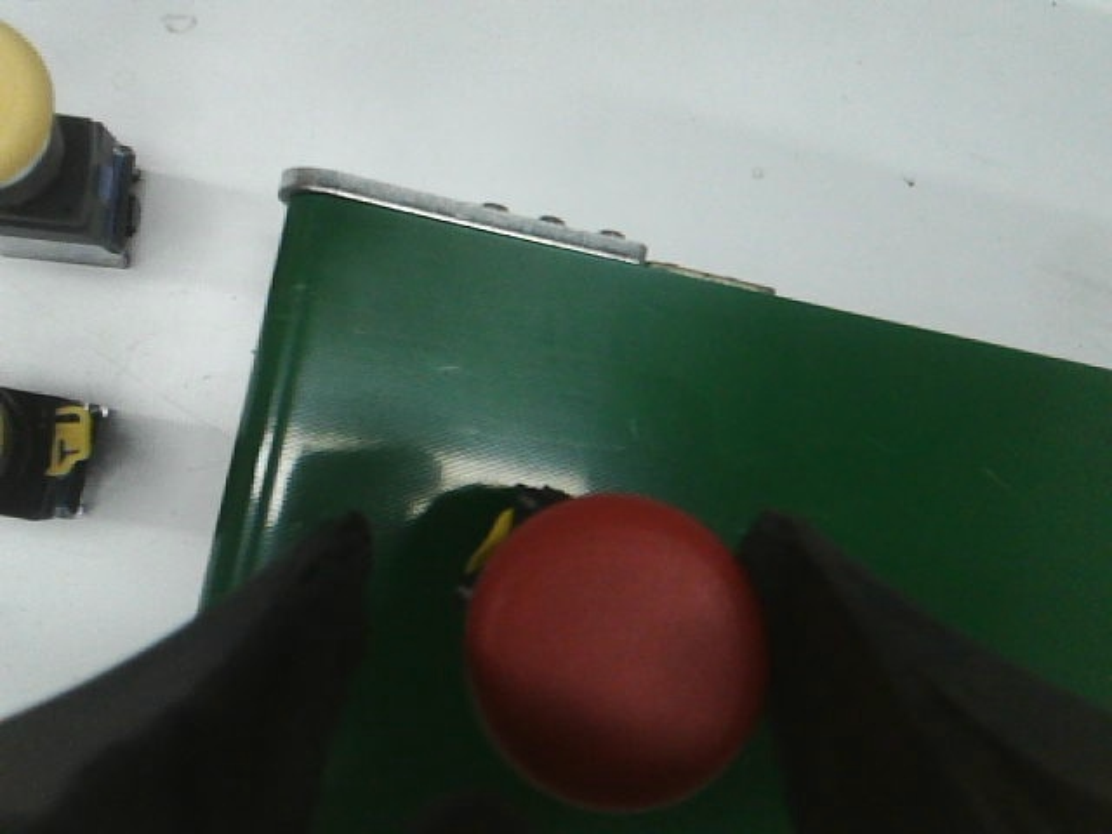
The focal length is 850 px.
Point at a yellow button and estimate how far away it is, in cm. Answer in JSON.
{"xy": [25, 79], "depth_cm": 17.1}
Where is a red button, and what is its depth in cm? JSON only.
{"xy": [619, 668], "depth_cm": 10.8}
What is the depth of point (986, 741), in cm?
6.4
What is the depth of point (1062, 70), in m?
0.319
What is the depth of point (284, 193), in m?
0.191
